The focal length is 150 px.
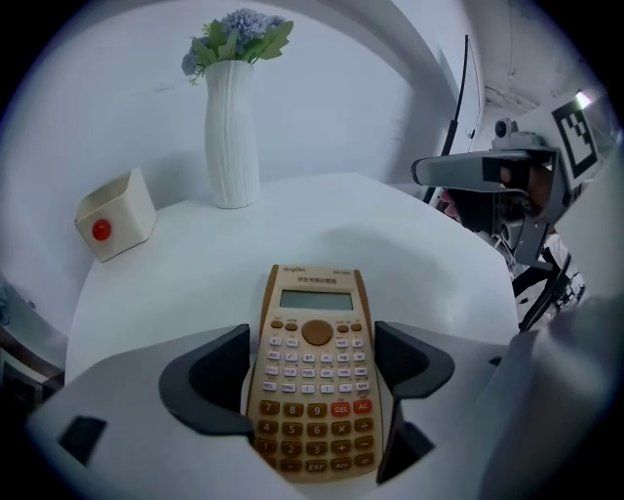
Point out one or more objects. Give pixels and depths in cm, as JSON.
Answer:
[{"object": "calculator", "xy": [316, 338], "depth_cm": 9.2}, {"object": "vase", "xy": [231, 146], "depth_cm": 18.3}]

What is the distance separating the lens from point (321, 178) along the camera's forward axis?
443 mm

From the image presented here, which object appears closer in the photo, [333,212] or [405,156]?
[333,212]

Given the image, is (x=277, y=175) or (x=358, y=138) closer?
(x=277, y=175)

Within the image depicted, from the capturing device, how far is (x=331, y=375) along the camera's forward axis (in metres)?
0.077

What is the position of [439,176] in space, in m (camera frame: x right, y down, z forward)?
(0.116, -0.067, 0.101)

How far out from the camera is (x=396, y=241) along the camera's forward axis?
216mm

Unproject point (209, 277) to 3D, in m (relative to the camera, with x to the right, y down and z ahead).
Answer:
(-0.112, 0.031, 0.140)

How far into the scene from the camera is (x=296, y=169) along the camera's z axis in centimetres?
50.3

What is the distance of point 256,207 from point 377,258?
223 millimetres

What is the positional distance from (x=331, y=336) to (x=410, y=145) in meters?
1.303

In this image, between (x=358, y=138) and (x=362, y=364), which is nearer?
(x=362, y=364)

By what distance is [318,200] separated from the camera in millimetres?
304

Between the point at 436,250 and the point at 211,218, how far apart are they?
39.5 cm

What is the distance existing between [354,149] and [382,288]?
68.5 centimetres

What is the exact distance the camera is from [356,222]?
0.247 m

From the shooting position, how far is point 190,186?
332mm

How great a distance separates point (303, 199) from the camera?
0.984 feet
